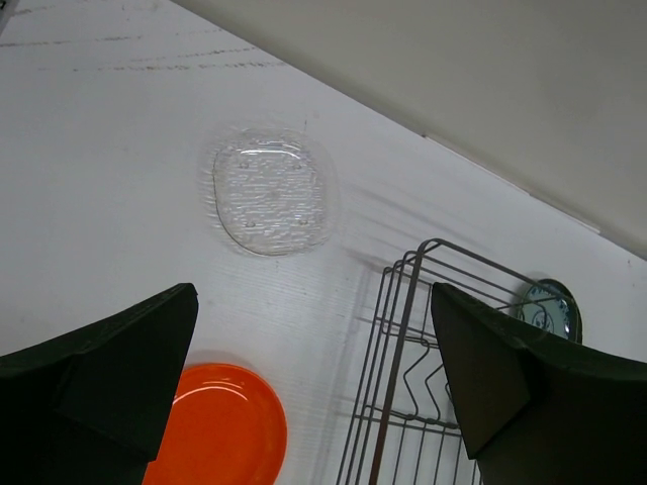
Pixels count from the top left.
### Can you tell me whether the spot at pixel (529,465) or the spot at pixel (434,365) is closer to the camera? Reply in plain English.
In the comparison between the spot at pixel (529,465) and the spot at pixel (434,365), the closer to the camera is the spot at pixel (529,465).

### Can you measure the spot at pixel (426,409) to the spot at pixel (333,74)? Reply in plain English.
The real-world distance between the spot at pixel (426,409) and the spot at pixel (333,74) is approximately 436 mm.

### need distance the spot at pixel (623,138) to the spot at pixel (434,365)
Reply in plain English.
Measured point to point, the spot at pixel (623,138) and the spot at pixel (434,365) are 369 mm apart.

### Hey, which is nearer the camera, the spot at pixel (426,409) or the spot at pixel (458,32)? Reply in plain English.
Between the spot at pixel (426,409) and the spot at pixel (458,32), the one that comes first in depth is the spot at pixel (458,32).

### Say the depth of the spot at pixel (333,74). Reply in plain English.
The distance from the camera to the spot at pixel (333,74) comes out to 491 mm.

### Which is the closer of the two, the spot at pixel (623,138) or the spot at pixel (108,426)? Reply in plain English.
From the camera's viewpoint, the closer of the spot at pixel (623,138) and the spot at pixel (108,426) is the spot at pixel (108,426).

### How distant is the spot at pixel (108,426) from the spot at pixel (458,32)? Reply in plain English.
The straight-line distance between the spot at pixel (458,32) and the spot at pixel (108,426) is 441 mm.

